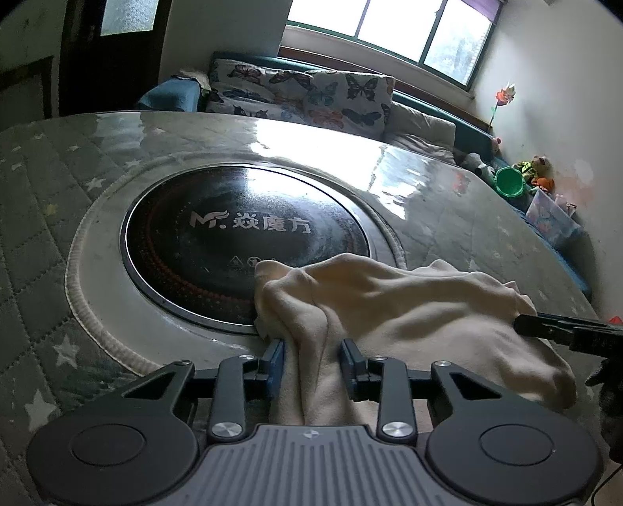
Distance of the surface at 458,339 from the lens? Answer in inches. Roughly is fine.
Maybe 7 inches.

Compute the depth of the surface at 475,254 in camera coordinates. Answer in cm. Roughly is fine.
Approximately 34 centimeters.

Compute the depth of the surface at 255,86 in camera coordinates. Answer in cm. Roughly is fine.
150 centimeters from the camera.

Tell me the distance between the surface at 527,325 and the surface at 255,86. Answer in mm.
My estimate is 1739 millimeters.

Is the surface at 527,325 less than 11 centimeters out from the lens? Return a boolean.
false

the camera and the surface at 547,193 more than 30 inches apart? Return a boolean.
true

